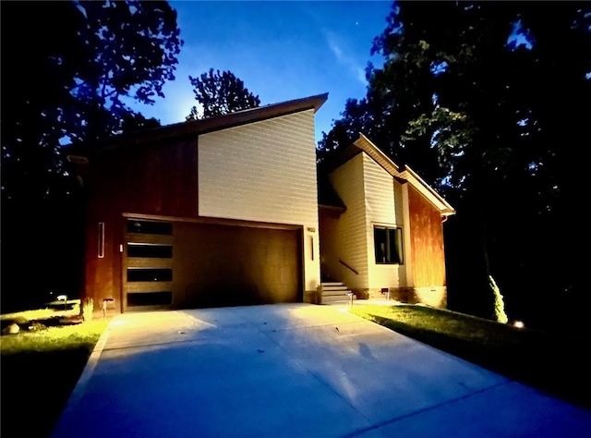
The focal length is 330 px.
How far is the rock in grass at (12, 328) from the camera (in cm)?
583.6
